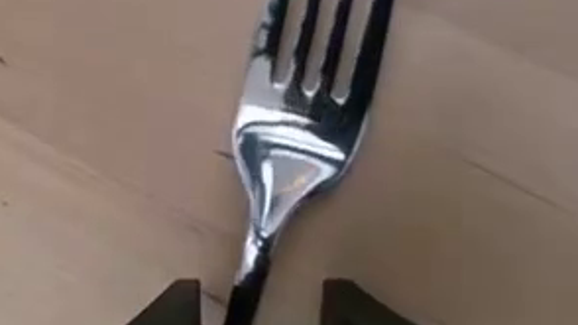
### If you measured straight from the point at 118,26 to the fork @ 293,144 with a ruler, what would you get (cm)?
Approx. 3.4 cm

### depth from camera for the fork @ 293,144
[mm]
Approx. 96 mm

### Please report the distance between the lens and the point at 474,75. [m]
Approx. 0.094 m

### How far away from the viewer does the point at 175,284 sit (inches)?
Approx. 3.9 in

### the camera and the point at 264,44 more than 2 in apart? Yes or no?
Yes

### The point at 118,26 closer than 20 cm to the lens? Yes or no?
Yes

